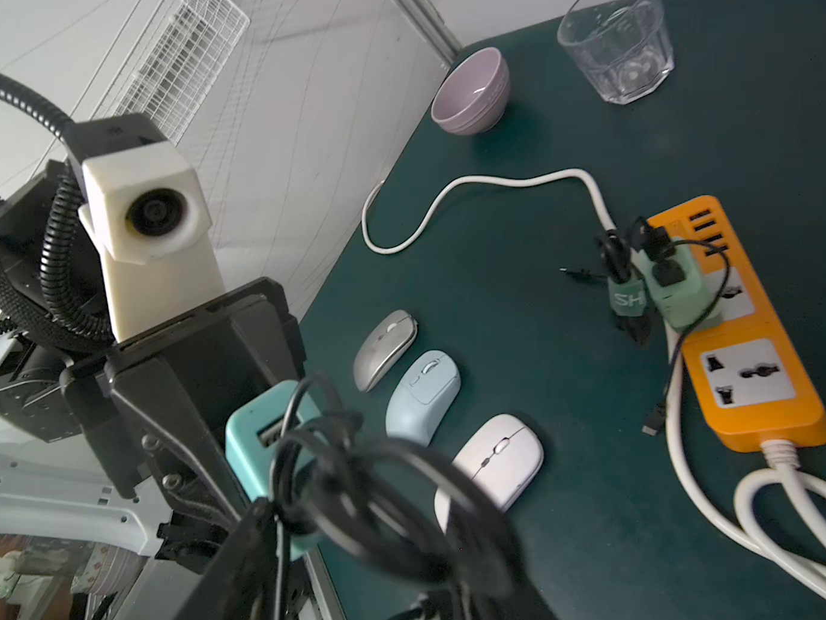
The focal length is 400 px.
Along the gripper's pointing direction, the orange power strip at (756, 393) lies ahead of the fingertips by 5 inches.
The lateral offset of the silver mouse at (396, 333) from the gripper fingertips is 2 inches right.
Looking down the gripper's axis, the fingertips are behind the silver mouse at (396, 333) by 14 inches.
Horizontally, the orange power strip at (756, 393) is offset from the gripper to the right.
